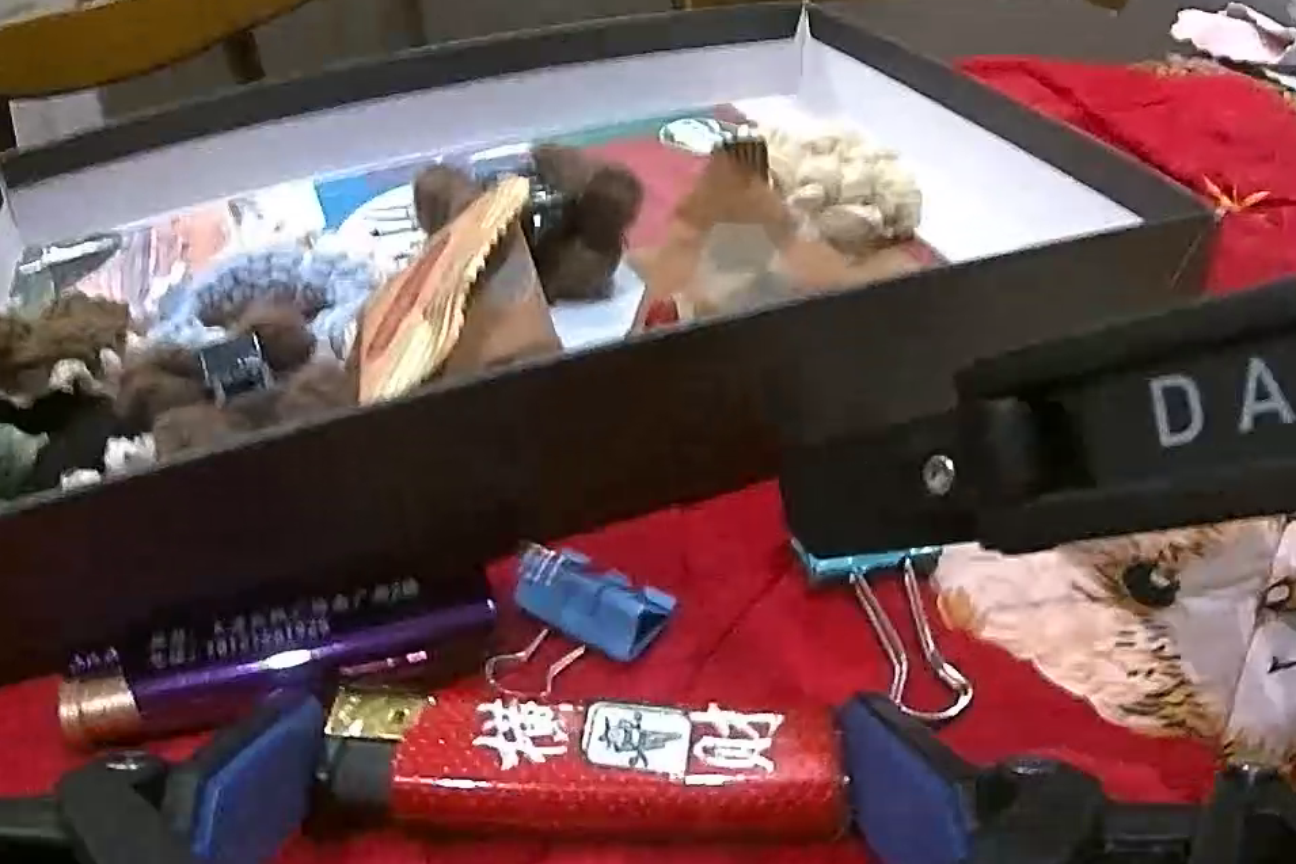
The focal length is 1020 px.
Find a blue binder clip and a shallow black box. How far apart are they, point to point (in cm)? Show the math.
Blue binder clip: at (592, 605), depth ≈ 18.1 cm
Shallow black box: at (314, 503), depth ≈ 17.6 cm
Difference in the image plane ≈ 5.2 cm
Depth difference = 18.1 − 17.6 = 0.5 cm
Total distance = √(difference in the image plane² + depth difference²) = √(5.2² + 0.5²) = 5.2 cm
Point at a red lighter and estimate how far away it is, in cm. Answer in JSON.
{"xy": [599, 761], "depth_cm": 14.4}
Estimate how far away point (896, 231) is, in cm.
27.8
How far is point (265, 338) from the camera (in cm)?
20.5
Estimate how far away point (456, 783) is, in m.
0.143
